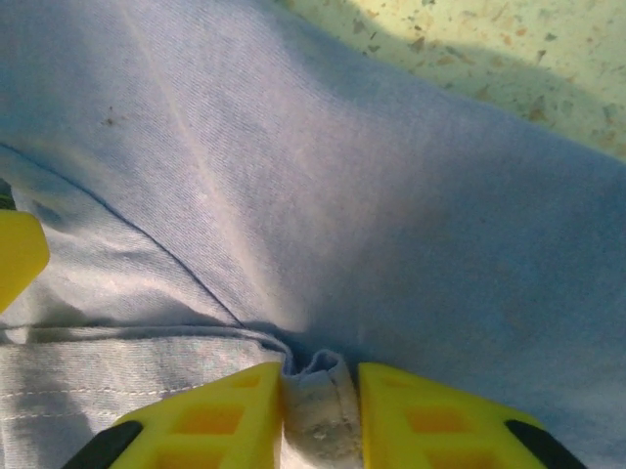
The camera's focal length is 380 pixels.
In the real scene, the lavender cloth at pixel (293, 195) and the surface at (22, 347) are separated by 4.3 inches, point to point.
The distance between the lens and the lavender cloth at pixel (293, 195) is 3.5 inches.
The distance of the surface at (218, 107) from the surface at (173, 138) is about 0.7 inches.
The surface at (22, 347) has a depth from the camera of 5.0 inches.
Along the camera's viewing axis, the surface at (454, 436) is 2.3 inches out.
The surface at (573, 194) appears at a camera distance of 2.8 inches.
From the viewpoint of this photo, the surface at (173, 138) is 3.9 inches away.
